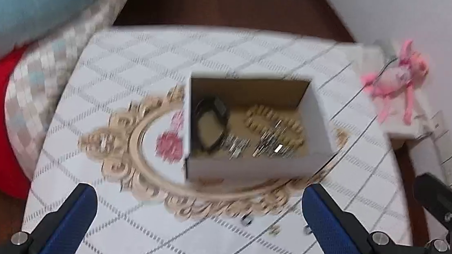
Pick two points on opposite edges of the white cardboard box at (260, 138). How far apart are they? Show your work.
Physical size: about 13.6 cm
Edge pixels: (259, 76), (261, 179)
Size in pixels = sqrt((261 - 259)^2 + (179 - 76)^2) = 103 px
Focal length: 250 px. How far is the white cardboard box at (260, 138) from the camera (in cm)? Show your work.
Distance = focal length * physical size / size in pixels = 250 * 13.6 / 103 = 33.0 cm
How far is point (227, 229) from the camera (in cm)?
27.4
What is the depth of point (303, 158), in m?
0.26
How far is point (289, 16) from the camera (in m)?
1.35
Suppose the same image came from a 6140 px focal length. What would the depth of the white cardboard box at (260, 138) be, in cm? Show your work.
Distance = focal length * physical size / size in pixels = 6140 * 13.6 / 103 = 810.7 cm
